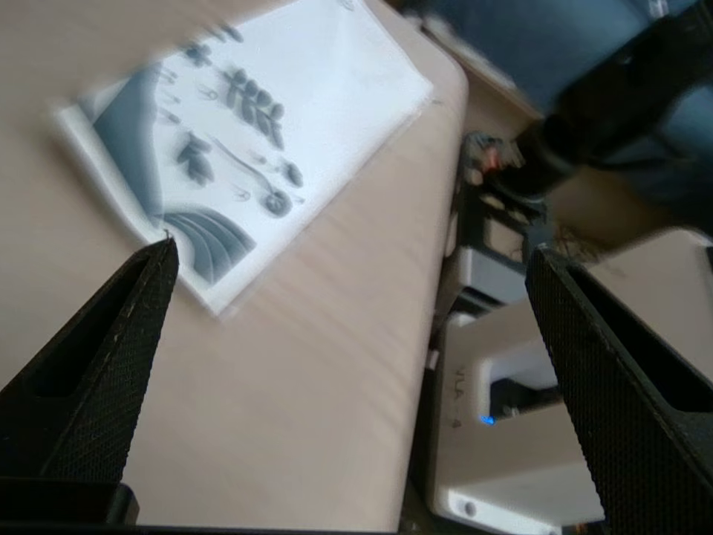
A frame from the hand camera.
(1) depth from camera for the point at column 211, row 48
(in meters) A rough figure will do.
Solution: roughly 0.29 meters
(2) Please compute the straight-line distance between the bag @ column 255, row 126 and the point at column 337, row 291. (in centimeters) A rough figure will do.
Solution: roughly 11 centimeters
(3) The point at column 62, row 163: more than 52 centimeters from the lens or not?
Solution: no
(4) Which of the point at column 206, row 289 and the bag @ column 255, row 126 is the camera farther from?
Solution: the bag @ column 255, row 126
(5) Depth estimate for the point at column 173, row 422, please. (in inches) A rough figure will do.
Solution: roughly 7 inches
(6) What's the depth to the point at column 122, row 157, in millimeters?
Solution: roughly 229 millimeters
